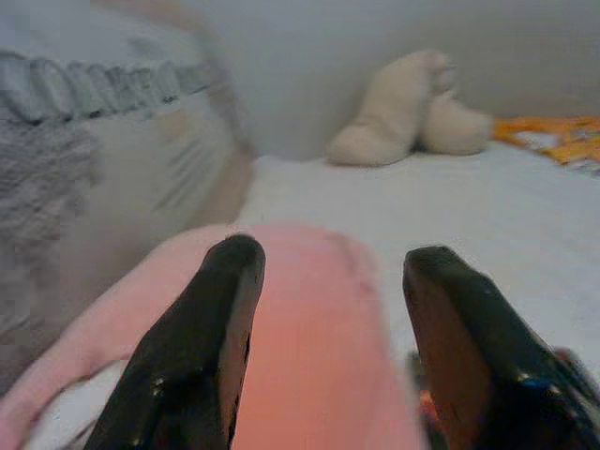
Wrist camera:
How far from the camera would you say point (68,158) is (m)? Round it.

0.34 m

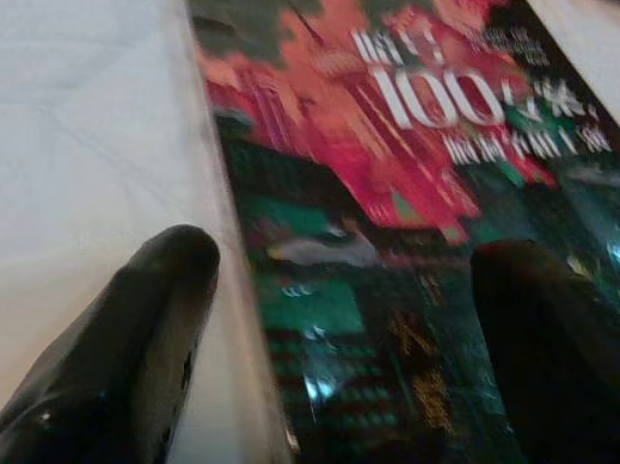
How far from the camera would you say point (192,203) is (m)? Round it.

0.12 m

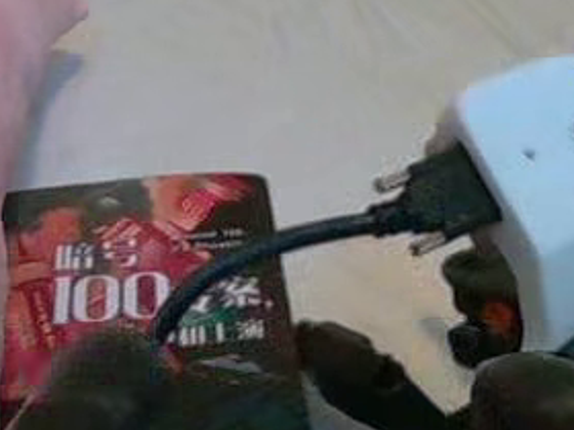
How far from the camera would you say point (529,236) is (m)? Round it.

0.20 m

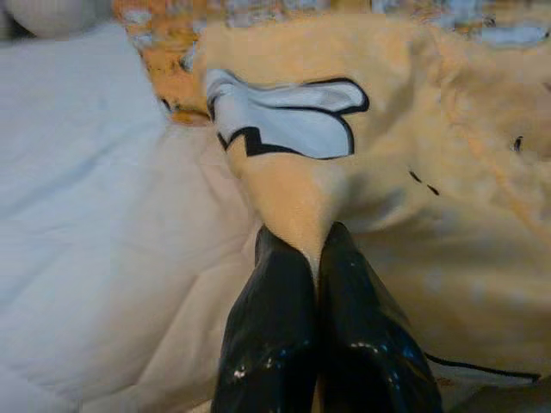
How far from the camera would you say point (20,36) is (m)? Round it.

0.86 m

